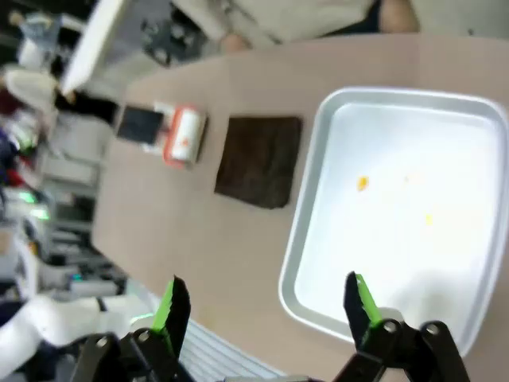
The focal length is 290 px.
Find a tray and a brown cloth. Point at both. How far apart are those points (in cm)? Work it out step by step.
Tray: at (402, 204), depth ≈ 36.5 cm
Brown cloth: at (255, 174), depth ≈ 50.6 cm
Gap in the image plane ≈ 20.7 cm
Depth gap = 50.6 - 36.5 = 14.1 cm
Total distance = sqrt(gap in the image plane^2 + depth gap^2) = sqrt(20.7^2 + 14.1^2) = 25.0 cm
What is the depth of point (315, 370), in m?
0.40
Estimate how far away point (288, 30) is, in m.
0.52
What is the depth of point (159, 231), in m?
0.67
